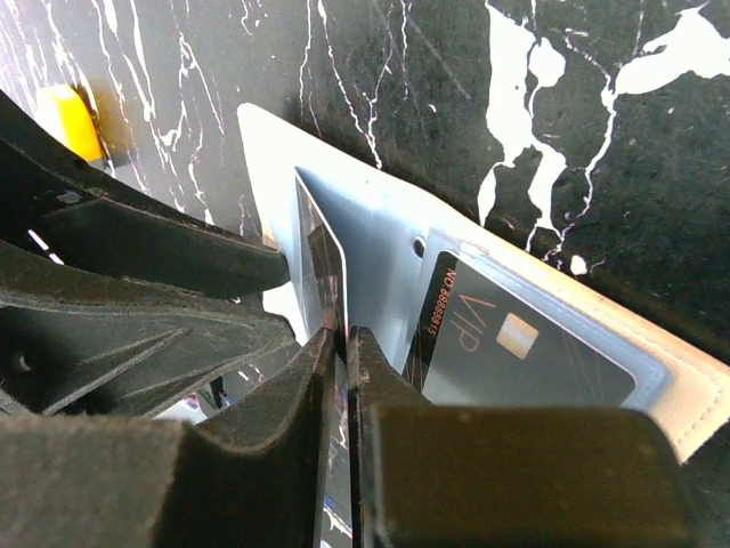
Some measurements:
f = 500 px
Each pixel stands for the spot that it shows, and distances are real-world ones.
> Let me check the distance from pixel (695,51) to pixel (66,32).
Straight line: 33.4 cm.
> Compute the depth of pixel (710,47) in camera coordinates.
Maybe 7.8 cm.
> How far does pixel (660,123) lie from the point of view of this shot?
The camera is 8.8 cm from pixel (660,123).
